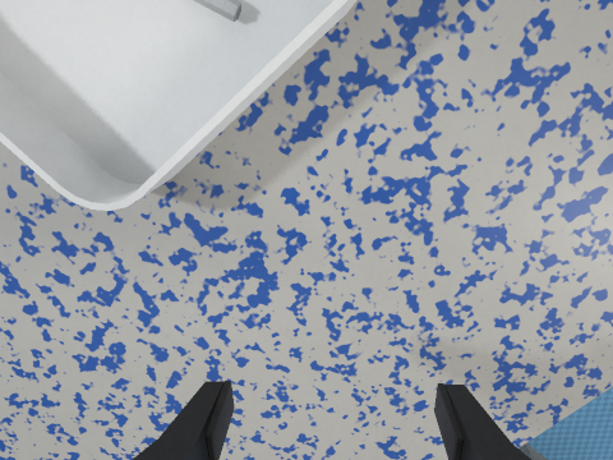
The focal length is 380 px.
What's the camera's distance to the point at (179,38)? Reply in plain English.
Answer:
15.5 cm from the camera.
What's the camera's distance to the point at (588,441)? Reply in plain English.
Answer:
102.5 cm from the camera.
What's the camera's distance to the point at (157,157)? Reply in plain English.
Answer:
17.4 cm from the camera.
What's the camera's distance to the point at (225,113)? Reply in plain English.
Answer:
13.6 cm from the camera.
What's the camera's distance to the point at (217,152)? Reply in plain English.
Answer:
17.4 cm from the camera.
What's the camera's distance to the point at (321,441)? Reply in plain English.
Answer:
23.8 cm from the camera.
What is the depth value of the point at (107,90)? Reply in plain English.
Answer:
It's 16.4 cm away.
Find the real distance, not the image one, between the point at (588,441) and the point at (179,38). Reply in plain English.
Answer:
roughly 137.9 cm
